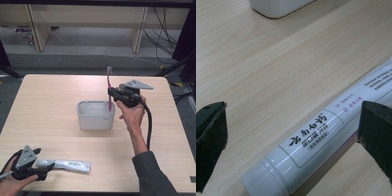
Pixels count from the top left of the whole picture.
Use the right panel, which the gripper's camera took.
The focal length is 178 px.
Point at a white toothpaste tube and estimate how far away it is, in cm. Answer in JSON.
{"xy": [334, 135], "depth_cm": 12.1}
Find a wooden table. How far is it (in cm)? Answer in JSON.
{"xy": [207, 61], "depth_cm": 20.2}
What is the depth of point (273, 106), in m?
0.164
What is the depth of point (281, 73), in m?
0.188
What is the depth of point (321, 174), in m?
0.128
